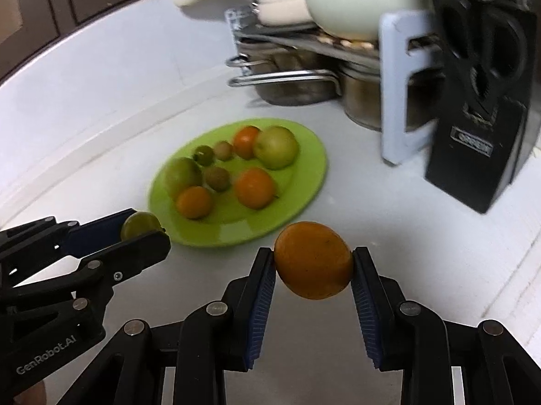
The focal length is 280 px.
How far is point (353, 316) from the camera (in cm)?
19.8
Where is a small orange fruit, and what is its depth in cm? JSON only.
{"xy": [194, 203], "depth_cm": 27.6}
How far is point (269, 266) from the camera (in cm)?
10.7
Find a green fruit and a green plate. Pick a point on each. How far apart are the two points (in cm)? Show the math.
Green fruit: at (276, 145), depth ≈ 31.0 cm
Green plate: at (230, 224), depth ≈ 27.0 cm
Offset in the image plane ≈ 9.1 cm
Depth offset = 31.0 − 27.0 = 4.0 cm
Distance = √(offset in the image plane² + depth offset²) = √(9.1² + 4.0²) = 9.9 cm
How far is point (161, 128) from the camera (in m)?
0.491
